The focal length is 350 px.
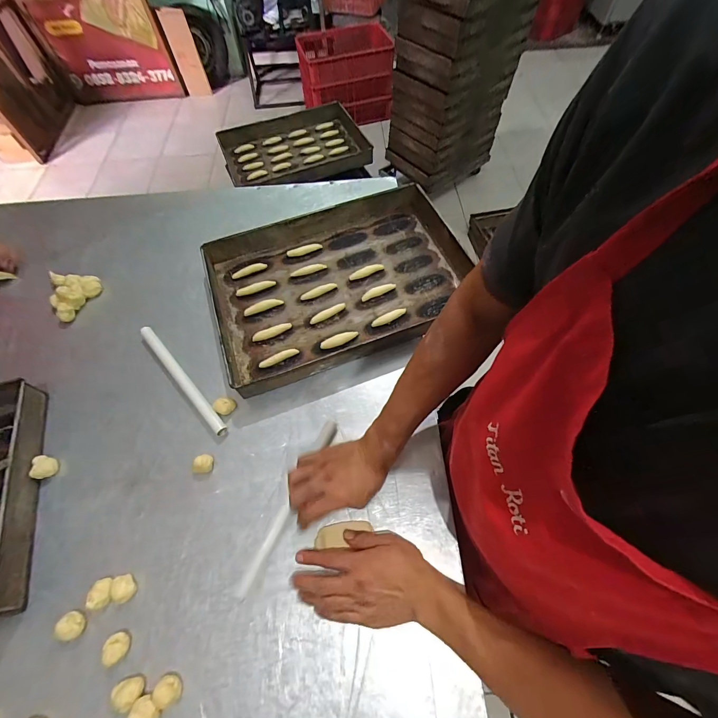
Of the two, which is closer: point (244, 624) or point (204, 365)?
point (244, 624)

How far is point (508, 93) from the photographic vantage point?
1.88 m

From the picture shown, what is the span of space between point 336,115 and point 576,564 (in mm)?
1524

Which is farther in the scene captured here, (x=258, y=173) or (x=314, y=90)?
(x=314, y=90)

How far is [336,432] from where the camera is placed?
58.0 cm

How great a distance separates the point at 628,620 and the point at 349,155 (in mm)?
1381

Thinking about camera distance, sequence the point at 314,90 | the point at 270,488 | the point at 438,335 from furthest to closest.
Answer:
the point at 314,90, the point at 270,488, the point at 438,335

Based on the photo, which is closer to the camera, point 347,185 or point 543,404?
point 543,404

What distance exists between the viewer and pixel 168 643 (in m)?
0.46

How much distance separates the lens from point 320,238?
79.9 cm

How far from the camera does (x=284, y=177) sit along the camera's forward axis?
1172mm

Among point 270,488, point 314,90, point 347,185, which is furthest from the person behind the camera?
point 314,90

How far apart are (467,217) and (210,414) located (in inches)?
76.89

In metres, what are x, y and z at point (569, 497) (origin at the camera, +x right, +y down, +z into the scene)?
(0.137, 0.090, 0.224)

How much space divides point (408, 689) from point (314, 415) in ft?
1.25

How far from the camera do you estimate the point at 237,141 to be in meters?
1.28

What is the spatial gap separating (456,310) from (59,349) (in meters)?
0.74

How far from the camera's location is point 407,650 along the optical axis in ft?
1.47

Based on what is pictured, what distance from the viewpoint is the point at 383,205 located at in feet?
2.66

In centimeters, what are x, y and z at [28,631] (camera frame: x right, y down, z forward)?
(-45.0, 37.0, 46.9)

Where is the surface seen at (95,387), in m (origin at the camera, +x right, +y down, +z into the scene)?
(-0.490, 0.054, 0.643)

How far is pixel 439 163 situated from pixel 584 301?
192.7cm

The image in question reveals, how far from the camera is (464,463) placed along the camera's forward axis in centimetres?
36.5
